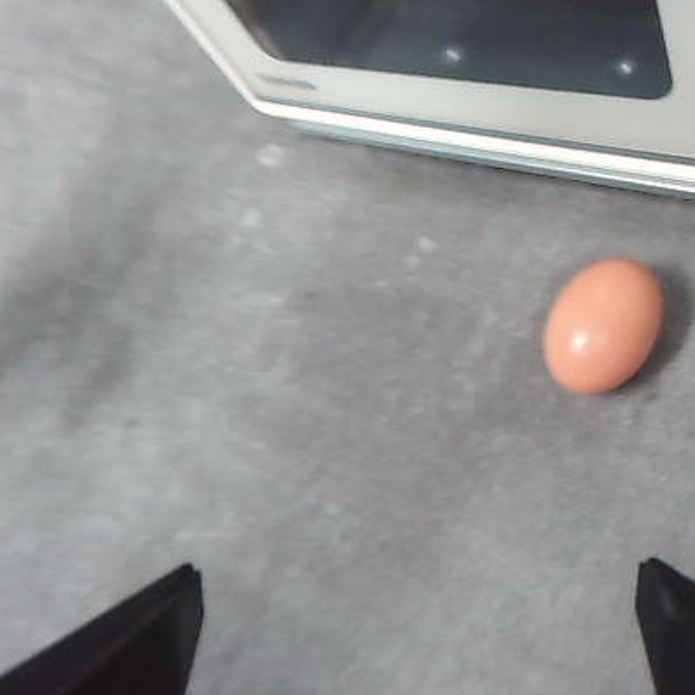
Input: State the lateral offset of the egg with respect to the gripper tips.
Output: 72 mm to the right
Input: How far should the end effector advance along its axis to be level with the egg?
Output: Approximately 195 mm
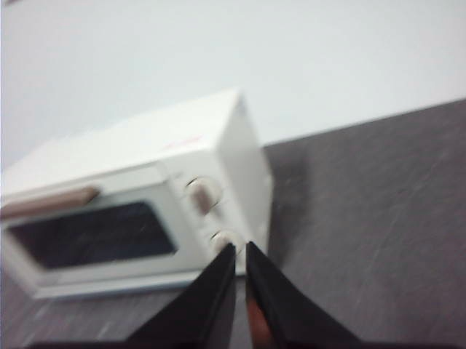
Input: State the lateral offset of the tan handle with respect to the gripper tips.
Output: 175 mm to the left
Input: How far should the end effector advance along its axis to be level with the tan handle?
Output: Approximately 208 mm
